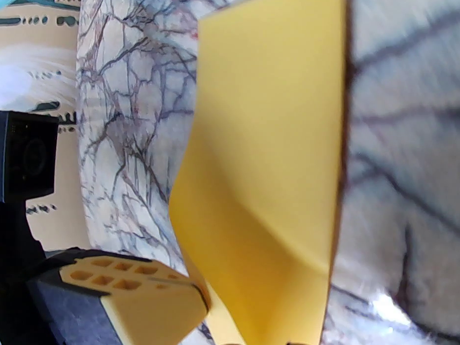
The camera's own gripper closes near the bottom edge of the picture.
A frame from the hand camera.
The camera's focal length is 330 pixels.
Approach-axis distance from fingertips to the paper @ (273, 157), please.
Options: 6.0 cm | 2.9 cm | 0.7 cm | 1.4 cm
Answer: 6.0 cm
